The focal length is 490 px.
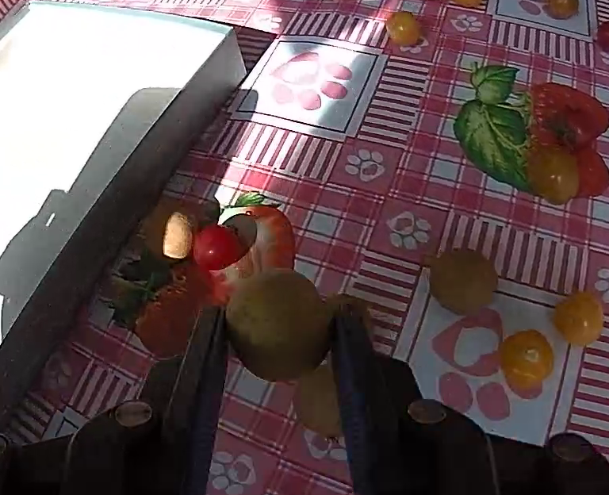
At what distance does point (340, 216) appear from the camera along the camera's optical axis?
0.714 ft

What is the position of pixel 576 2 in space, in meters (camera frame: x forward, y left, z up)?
(0.241, -0.172, 0.146)

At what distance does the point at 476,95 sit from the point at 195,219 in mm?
156

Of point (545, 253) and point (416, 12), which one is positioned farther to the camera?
point (416, 12)

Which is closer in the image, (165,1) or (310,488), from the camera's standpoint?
(310,488)

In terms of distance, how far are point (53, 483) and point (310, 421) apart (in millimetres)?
113

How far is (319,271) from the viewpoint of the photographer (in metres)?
0.207

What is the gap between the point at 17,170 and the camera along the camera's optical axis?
0.261 m

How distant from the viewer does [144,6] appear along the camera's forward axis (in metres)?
0.329

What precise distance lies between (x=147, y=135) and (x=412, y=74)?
0.144 m

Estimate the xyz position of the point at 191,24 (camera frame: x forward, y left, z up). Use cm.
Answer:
(25.1, 6.4, 12.6)

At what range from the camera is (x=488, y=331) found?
0.600ft

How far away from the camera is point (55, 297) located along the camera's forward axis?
0.193 meters

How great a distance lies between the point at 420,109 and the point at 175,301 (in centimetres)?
15.2

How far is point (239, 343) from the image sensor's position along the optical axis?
11.4 centimetres

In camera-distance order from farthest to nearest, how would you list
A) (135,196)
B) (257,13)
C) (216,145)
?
(257,13)
(216,145)
(135,196)

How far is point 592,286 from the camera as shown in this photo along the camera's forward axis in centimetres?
18.1

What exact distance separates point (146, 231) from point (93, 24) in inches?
6.67

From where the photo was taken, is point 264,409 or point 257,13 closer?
point 264,409

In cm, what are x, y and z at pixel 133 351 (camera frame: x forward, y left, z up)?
(20.2, 7.4, -4.7)

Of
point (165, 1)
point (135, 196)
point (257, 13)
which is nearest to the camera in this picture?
point (135, 196)

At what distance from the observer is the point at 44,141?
26.8 cm
